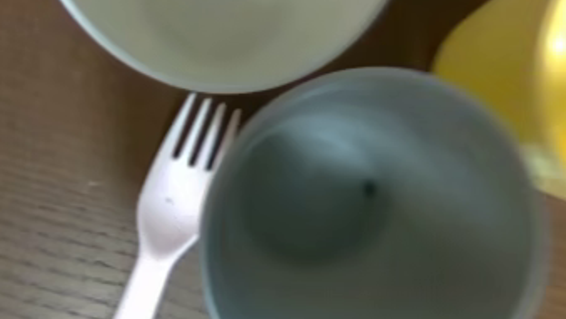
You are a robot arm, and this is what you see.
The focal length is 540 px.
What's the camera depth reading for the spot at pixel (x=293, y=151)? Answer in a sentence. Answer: From where the picture was taken, the spot at pixel (x=293, y=151) is about 19.7 cm away.
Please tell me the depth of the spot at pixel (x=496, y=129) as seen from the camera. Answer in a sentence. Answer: The estimated depth of the spot at pixel (x=496, y=129) from the camera is 11.9 cm.
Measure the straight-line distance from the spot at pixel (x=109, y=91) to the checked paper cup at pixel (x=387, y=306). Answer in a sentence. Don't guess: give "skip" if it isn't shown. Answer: skip
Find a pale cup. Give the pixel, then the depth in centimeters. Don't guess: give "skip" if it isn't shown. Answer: (x=373, y=243), 19.9 cm
